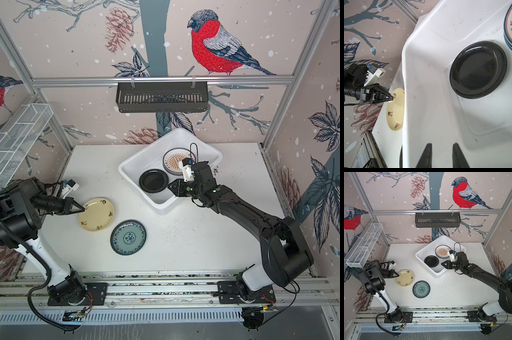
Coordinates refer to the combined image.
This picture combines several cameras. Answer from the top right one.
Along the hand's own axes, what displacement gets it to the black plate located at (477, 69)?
9.7 centimetres right, 0.5 centimetres up and 20.4 centimetres forward.

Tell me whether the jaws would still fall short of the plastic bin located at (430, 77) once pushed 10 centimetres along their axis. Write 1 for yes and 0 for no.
1

